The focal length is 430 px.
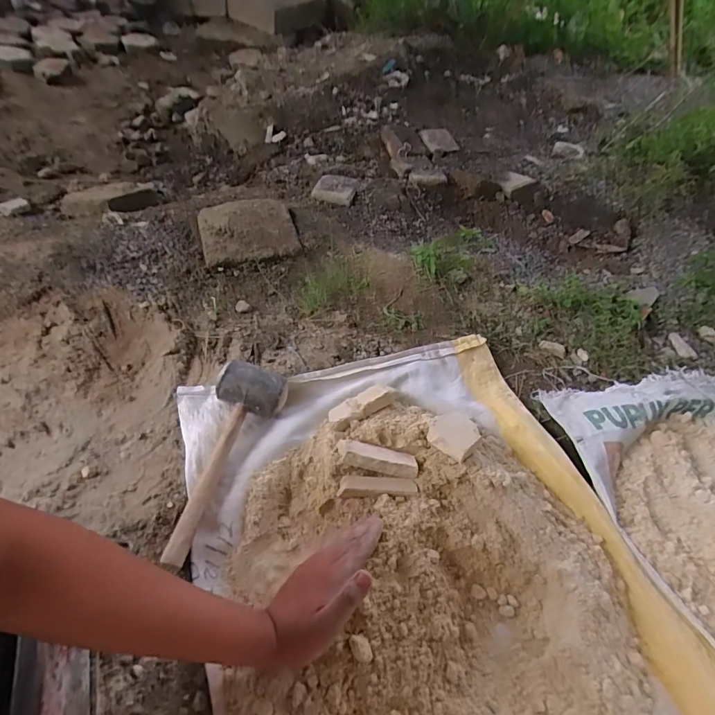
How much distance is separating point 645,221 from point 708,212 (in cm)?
20.3

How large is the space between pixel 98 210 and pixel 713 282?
1.575 metres

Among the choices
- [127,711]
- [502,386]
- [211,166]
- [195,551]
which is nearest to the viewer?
[127,711]

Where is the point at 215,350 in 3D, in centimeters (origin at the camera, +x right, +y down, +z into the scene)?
(-25.2, -1.2, 76.6)

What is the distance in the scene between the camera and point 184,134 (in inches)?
75.72

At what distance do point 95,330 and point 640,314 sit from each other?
3.512ft

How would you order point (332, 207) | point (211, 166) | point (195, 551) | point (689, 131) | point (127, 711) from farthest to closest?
point (211, 166) → point (689, 131) → point (332, 207) → point (195, 551) → point (127, 711)

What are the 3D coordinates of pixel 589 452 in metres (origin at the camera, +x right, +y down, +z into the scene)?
(0.349, 0.142, 0.651)

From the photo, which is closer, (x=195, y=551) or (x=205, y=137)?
(x=195, y=551)

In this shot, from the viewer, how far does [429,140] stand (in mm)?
1447

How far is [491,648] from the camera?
0.497 metres

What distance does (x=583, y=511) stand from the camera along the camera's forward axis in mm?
604

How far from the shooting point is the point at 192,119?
188.4cm

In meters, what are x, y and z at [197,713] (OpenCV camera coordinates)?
(-0.163, 0.362, 0.440)

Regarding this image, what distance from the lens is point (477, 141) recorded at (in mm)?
1521

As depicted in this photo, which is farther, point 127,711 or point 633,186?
point 633,186

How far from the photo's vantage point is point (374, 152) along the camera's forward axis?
1430 mm

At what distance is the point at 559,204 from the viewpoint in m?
1.258

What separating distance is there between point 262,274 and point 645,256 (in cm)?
94.2

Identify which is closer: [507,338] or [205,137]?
[507,338]

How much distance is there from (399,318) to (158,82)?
2174 millimetres

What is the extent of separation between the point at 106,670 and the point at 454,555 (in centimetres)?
40.2

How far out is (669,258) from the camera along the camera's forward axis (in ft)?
3.543
